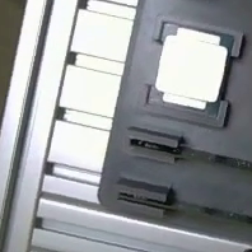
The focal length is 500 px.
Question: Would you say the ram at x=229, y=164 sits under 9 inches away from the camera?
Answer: no

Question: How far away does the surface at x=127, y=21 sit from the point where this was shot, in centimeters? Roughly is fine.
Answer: Its depth is about 35 centimeters.

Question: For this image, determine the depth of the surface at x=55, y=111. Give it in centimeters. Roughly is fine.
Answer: Around 37 centimeters.

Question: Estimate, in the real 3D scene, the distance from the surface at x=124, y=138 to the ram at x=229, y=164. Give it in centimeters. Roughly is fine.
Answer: 7 centimeters

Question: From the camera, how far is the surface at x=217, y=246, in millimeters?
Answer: Close to 348 millimeters.

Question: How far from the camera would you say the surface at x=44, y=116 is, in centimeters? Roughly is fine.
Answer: I'd estimate 37 centimeters.

